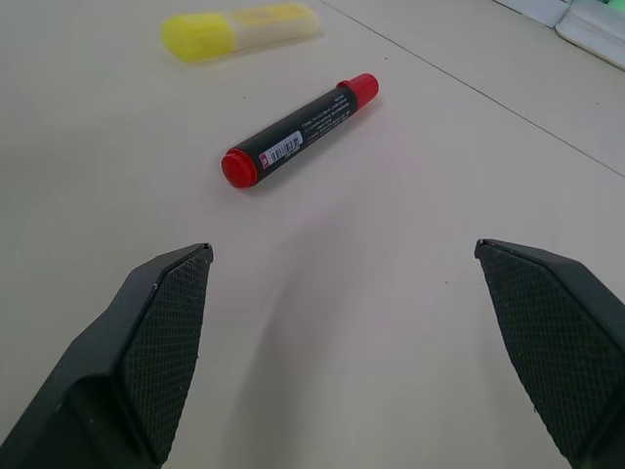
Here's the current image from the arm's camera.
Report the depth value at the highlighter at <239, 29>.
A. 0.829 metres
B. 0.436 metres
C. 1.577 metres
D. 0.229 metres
D. 0.229 metres
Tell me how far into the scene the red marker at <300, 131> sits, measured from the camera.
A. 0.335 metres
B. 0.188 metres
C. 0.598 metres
B. 0.188 metres
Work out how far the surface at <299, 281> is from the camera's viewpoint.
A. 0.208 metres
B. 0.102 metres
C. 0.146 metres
C. 0.146 metres
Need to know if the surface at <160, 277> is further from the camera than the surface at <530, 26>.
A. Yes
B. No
B. No
